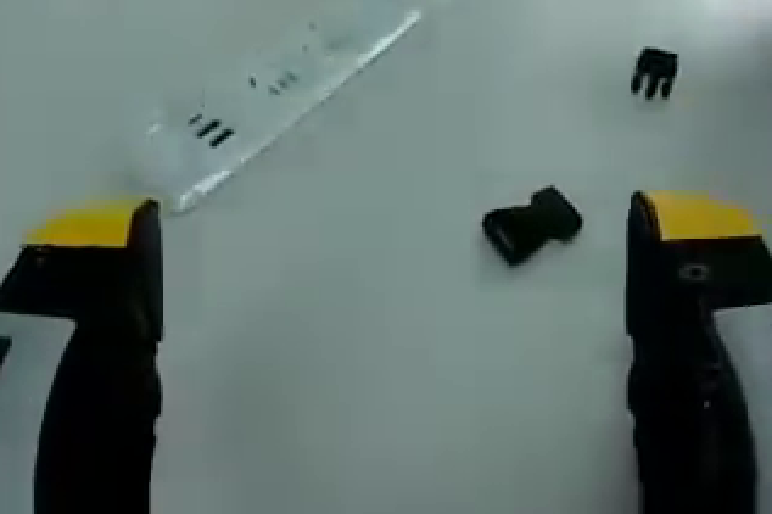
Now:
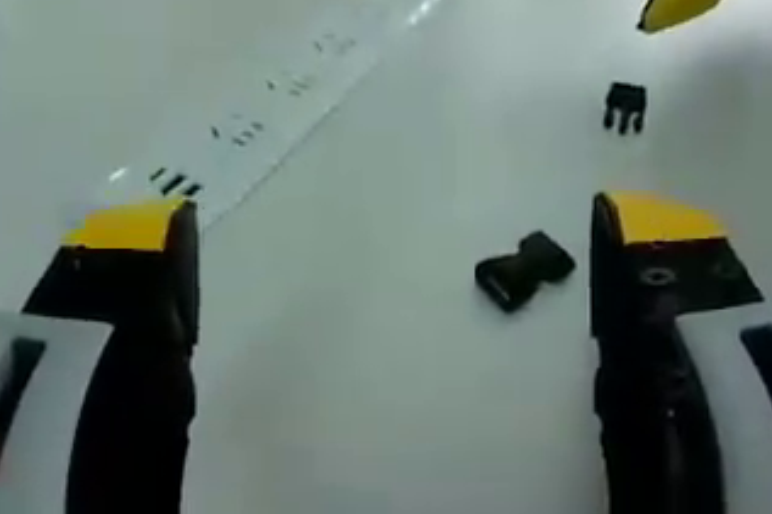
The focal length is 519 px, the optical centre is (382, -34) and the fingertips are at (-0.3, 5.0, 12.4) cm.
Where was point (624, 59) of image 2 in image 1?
[662, 26]
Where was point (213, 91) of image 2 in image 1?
[253, 46]
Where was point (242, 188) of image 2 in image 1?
[272, 134]
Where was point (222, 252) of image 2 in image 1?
[245, 200]
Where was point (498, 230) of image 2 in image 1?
[514, 185]
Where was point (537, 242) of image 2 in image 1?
[548, 197]
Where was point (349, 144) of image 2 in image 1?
[379, 96]
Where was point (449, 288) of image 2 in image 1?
[459, 239]
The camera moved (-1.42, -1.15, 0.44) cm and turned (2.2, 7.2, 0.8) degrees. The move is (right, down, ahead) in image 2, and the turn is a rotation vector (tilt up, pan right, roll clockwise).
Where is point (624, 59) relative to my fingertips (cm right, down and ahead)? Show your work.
In image 1: (662, 26)
Lens distortion: too large to triangulate
Estimated depth: about 26.3 cm
Right of the camera: about 13.5 cm
Down from the camera: about 5.2 cm
From the fingertips = (right, down, depth) - fingertips = (13.5, 5.2, 26.3) - (-0.3, 5.0, 12.4) = (13.8, 0.2, 13.9) cm
Would closing now pinch that exact spot? no
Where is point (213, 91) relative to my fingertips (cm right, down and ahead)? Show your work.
In image 1: (253, 46)
Lens distortion: too large to triangulate
Estimated depth: about 26.7 cm
Right of the camera: about -9.3 cm
Down from the camera: about 6.8 cm
From the fingertips = (right, down, depth) - fingertips = (-9.3, 6.8, 26.7) - (-0.3, 5.0, 12.4) = (-9.0, 1.8, 14.3) cm
Would closing now pinch that exact spot? no
